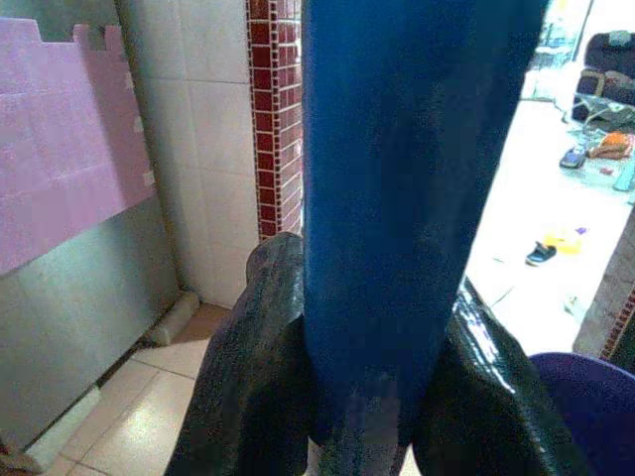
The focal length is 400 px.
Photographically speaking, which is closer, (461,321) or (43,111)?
(461,321)

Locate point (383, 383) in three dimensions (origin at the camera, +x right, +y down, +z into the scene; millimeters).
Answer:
(10, 23, 60)

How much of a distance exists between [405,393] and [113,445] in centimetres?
110.8

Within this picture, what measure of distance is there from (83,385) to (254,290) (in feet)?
3.58

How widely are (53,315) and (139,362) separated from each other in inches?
13.98

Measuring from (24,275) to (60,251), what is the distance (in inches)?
3.23

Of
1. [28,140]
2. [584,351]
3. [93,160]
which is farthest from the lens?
[584,351]

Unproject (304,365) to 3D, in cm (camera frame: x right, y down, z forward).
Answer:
(-0.2, 2.1, 6.2)

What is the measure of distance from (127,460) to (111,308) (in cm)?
34.7

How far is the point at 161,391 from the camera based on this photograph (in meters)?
1.06

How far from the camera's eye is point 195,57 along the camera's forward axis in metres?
1.00

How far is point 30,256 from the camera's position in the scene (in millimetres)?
783

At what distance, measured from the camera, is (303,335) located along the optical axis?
62 millimetres

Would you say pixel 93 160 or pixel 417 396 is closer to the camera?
pixel 417 396

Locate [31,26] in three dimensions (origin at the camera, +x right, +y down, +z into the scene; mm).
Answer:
(-522, -371, 738)

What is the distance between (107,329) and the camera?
0.99m

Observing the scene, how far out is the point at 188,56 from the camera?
39.81 inches

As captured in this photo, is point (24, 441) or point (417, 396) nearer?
point (417, 396)

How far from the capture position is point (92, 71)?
0.86 meters

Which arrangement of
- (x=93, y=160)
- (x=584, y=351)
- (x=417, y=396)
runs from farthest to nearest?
(x=584, y=351), (x=93, y=160), (x=417, y=396)

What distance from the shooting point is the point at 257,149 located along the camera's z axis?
105.0 centimetres

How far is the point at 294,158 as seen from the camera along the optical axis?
1141 mm
